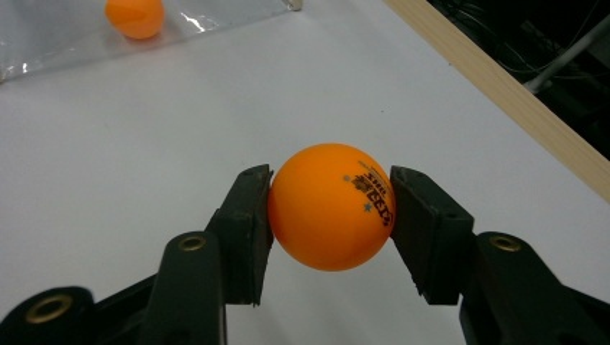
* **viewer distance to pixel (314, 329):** 0.169 m
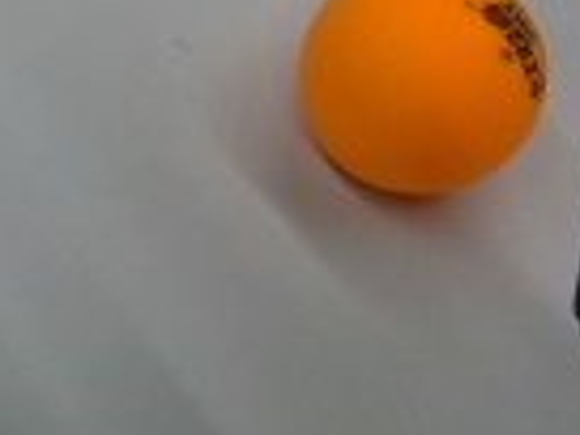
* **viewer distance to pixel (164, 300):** 0.157 m
